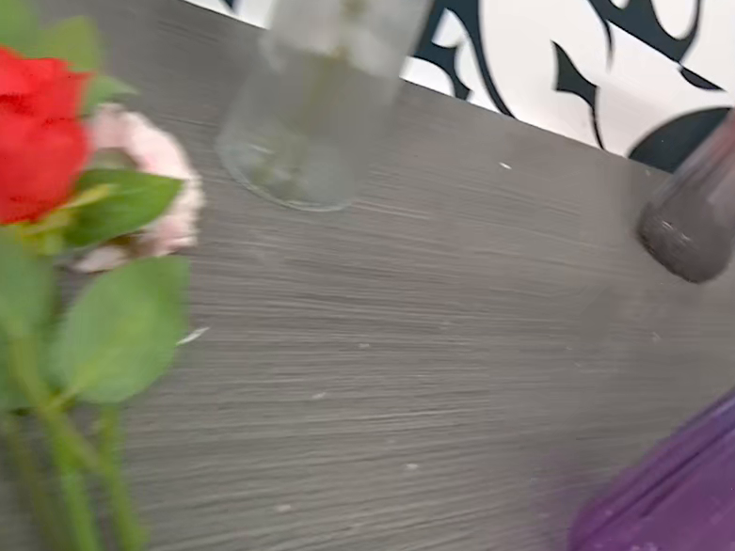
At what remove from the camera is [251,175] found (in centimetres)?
41.7

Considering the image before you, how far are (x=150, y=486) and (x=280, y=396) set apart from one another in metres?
0.064

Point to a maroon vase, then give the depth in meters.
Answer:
(731,173), 0.524 meters

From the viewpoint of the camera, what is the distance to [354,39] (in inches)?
14.57

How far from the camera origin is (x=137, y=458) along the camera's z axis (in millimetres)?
276

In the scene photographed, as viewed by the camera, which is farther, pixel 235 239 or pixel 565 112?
pixel 565 112

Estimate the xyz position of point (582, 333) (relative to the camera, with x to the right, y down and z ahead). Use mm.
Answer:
(156, 40, 442)

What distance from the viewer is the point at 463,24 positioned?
65.5cm

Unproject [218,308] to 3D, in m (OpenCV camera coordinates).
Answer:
(-0.065, 0.014, 0.341)

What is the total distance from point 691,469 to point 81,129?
246 mm

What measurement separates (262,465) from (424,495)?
72 millimetres

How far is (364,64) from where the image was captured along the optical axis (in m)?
0.377

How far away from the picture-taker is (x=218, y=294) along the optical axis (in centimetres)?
34.8

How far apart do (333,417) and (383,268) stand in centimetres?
11.9

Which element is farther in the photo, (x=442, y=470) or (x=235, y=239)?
(x=235, y=239)

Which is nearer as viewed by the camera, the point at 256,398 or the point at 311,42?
the point at 256,398

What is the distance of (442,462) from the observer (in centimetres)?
31.8

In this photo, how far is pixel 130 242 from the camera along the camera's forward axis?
0.328 m
